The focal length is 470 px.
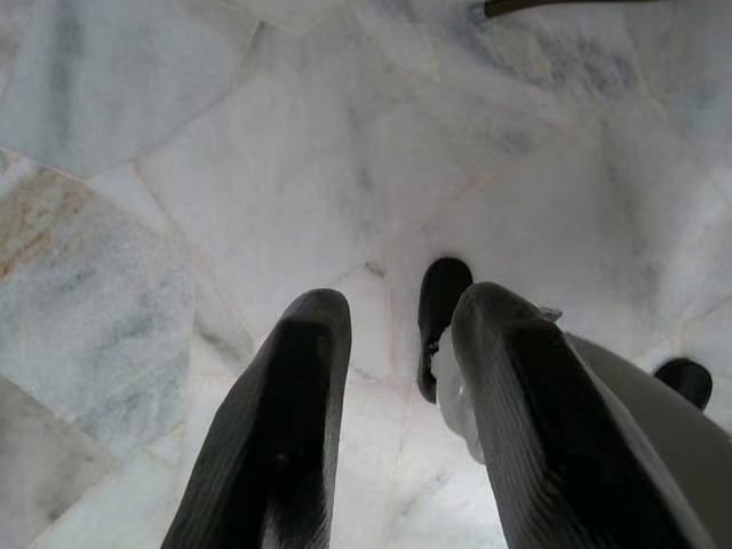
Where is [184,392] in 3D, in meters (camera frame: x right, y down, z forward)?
(-0.275, 0.173, 0.692)

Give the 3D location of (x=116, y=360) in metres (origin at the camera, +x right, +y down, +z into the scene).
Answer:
(-0.384, 0.127, 0.702)

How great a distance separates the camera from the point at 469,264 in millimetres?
650

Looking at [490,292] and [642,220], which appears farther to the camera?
[642,220]

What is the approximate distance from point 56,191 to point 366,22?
529 millimetres

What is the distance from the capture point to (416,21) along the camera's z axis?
0.654 m

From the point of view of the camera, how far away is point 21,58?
708 millimetres

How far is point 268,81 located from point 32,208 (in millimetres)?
413

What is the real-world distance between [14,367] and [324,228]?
1.750 feet

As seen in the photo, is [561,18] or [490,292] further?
[561,18]

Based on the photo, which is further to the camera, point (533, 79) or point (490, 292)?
point (533, 79)

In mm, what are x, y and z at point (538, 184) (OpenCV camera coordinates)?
(232, -127, 641)

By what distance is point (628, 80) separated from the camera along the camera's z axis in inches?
24.81

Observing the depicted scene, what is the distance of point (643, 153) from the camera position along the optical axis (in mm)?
630

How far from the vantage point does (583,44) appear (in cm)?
63.4

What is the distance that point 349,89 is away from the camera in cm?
66.3

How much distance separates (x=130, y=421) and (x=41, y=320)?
20.9 cm

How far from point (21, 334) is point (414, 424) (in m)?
0.619

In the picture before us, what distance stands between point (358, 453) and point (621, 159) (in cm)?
55.1

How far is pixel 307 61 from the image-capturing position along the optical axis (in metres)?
0.668

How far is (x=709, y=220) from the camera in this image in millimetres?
625
